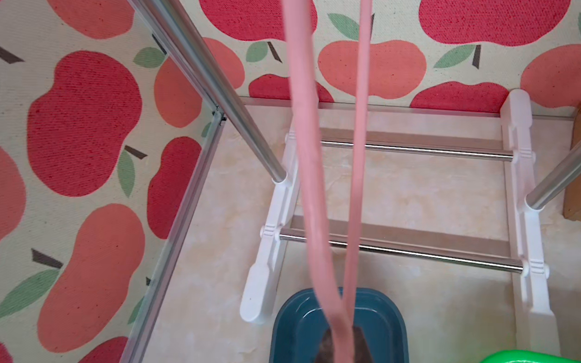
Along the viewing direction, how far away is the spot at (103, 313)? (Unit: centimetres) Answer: approx. 52.8 cm
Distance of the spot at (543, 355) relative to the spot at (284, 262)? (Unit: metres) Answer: approx. 0.343 m
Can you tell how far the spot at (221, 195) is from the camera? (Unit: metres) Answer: approx. 0.580 m
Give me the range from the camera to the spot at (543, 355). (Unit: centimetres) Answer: approx. 28.2 cm
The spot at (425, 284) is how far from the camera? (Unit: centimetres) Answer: approx. 42.7 cm
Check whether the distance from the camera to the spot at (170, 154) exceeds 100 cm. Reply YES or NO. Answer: NO
